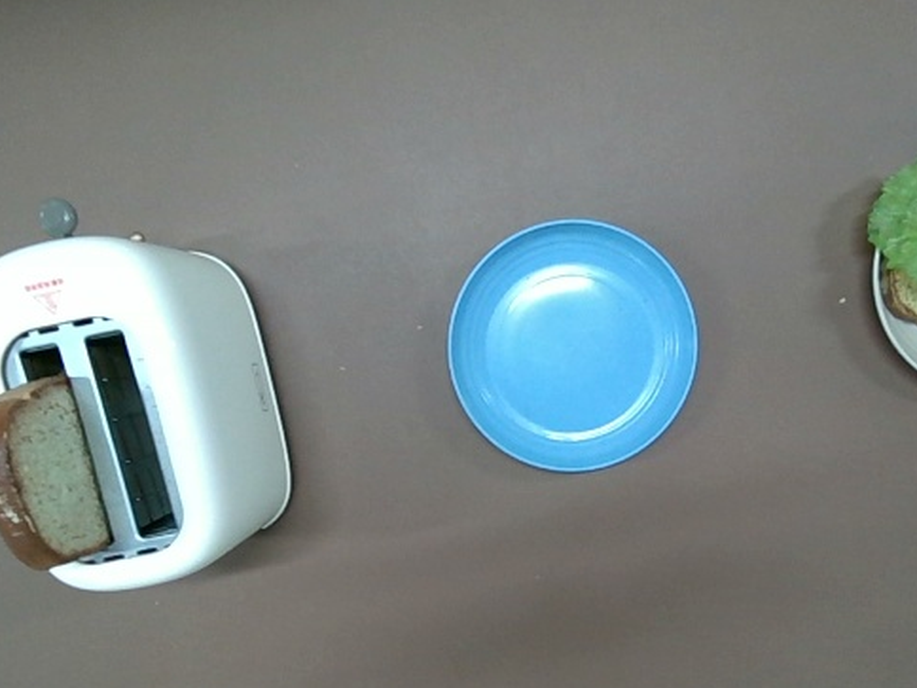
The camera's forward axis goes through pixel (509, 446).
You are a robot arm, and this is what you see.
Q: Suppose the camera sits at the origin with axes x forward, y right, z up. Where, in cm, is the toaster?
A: (44.6, -22.0, 7.4)
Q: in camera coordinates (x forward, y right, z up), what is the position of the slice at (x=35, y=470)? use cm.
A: (40.7, -26.5, -1.4)
